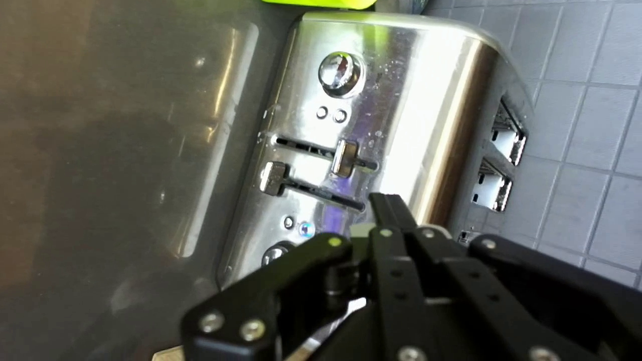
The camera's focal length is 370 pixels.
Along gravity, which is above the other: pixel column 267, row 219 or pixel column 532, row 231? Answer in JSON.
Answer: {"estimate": "pixel column 532, row 231"}
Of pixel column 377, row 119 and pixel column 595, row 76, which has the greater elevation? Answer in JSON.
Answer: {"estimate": "pixel column 595, row 76"}
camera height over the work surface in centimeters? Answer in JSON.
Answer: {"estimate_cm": 31.2}
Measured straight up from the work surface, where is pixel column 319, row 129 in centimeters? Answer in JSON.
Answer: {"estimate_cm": 10.2}
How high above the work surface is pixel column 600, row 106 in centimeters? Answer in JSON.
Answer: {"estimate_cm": 25.1}
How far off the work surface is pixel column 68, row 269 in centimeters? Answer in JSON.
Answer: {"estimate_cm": 0.0}
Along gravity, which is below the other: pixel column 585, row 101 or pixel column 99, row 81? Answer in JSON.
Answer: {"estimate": "pixel column 99, row 81"}
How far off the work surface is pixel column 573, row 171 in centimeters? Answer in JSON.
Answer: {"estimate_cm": 24.4}
